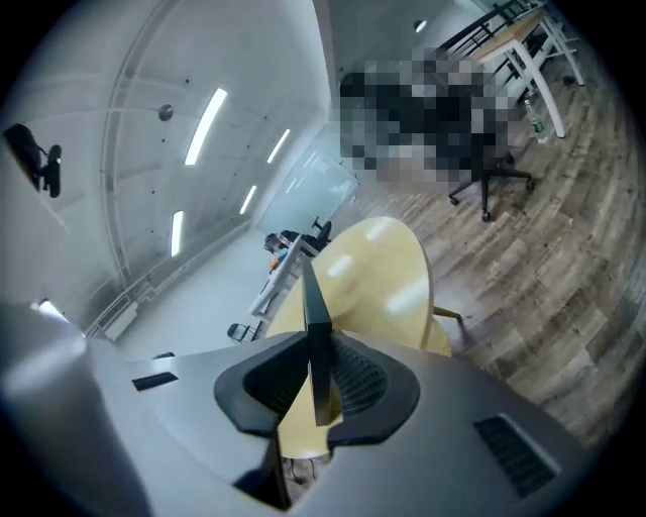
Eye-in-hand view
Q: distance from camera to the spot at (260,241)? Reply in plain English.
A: The depth is 6.7 meters.
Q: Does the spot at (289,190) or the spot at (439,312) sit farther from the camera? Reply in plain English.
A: The spot at (289,190), it's more distant.
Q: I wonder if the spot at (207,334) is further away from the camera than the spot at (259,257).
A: No.
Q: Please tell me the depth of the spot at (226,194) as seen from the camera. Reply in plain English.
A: Maybe 5.0 meters.
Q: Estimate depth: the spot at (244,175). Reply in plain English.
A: I'd say 5.1 meters.
